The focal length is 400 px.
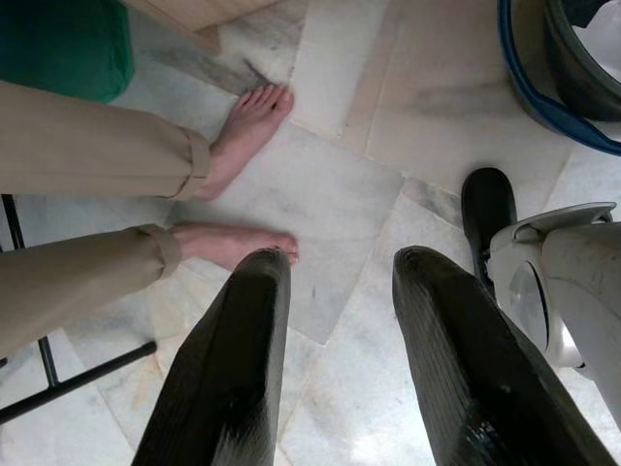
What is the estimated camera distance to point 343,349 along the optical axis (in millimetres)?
669

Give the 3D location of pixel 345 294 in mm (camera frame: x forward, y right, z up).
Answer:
(660, 55, -108)

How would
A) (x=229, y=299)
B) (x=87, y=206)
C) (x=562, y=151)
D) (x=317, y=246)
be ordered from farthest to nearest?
(x=87, y=206), (x=317, y=246), (x=562, y=151), (x=229, y=299)

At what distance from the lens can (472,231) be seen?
57.8 centimetres

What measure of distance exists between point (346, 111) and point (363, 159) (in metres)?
0.08

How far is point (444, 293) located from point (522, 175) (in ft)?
1.90

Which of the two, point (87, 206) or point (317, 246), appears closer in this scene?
point (317, 246)

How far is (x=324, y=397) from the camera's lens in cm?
69.0

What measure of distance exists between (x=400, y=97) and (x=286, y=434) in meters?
0.62

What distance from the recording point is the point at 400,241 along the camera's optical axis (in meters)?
0.63

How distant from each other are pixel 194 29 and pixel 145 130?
0.757 feet

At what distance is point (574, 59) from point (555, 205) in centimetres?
32.6

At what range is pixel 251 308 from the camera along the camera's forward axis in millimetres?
67

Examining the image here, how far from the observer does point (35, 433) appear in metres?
0.93

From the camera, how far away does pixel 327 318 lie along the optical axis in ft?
2.21

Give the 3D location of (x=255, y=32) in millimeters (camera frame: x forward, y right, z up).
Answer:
(652, -95, 328)

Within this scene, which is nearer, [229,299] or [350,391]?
[229,299]

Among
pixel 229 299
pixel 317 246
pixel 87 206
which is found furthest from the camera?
pixel 87 206

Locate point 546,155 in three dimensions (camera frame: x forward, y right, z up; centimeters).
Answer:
(55.7, 33.3, 10.6)

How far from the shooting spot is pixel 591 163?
1.775 feet

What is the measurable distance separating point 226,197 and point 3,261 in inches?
13.84

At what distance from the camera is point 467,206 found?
0.58 meters
